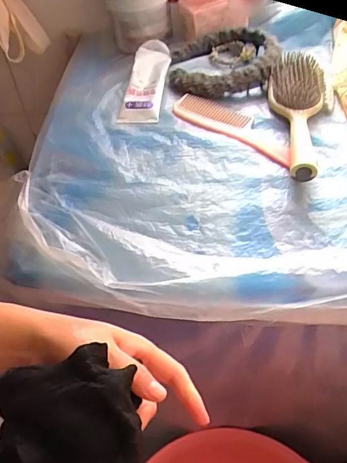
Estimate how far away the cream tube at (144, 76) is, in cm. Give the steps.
Edges: (154, 39), (136, 123)
Physical size across the view ≈ 12.5 cm
Size in the image = sqrt((154 - 136)^2 + (123 - 39)^2) = 86 px
Focal length ≈ 440 px
Distance = focal length * physical size / size in the image = 440 * 12.5 / 86 = 64.0 cm
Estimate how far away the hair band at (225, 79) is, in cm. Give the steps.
Edges: (168, 78), (280, 47)
Physical size across the view ≈ 16.6 cm
Size in the image = sqrt((280 - 168)^2 + (78 - 47)^2) = 116 px
Distance = focal length * physical size / size in the image = 440 * 16.6 / 116 = 63.0 cm
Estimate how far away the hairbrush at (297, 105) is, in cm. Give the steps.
Edges: (306, 52), (294, 179)
Physical size across the view ≈ 15.7 cm
Size in the image = sqrt((306 - 294)^2 + (179 - 52)^2) = 128 px
Distance = focal length * physical size / size in the image = 440 * 15.7 / 128 = 54.0 cm
